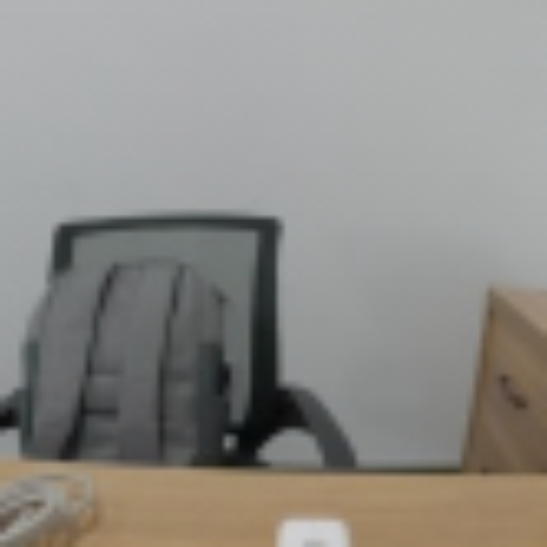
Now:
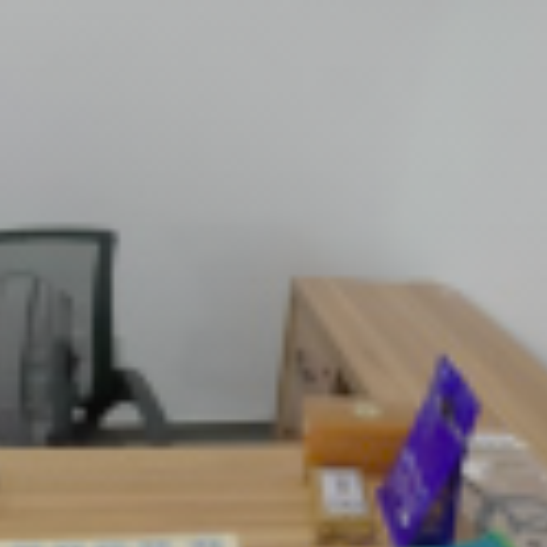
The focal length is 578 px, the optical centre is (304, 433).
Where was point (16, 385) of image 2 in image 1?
[150, 398]
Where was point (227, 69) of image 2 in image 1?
[391, 58]
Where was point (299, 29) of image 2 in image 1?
[465, 17]
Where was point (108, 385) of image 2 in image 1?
[271, 407]
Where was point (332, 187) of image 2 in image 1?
[516, 195]
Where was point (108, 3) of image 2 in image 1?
out of view
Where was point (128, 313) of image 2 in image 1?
[288, 335]
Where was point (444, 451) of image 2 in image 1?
out of view
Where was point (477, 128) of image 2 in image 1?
out of view
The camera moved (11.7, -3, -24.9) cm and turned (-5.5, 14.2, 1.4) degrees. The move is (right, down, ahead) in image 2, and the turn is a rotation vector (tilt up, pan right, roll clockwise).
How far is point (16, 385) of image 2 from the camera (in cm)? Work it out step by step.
In image 1: (150, 398)
Lens distortion: too large to triangulate
Estimated depth ≈ 97.5 cm
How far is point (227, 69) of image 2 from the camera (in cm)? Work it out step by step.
In image 1: (391, 58)
Lens distortion: too large to triangulate
Estimated depth ≈ 137.6 cm
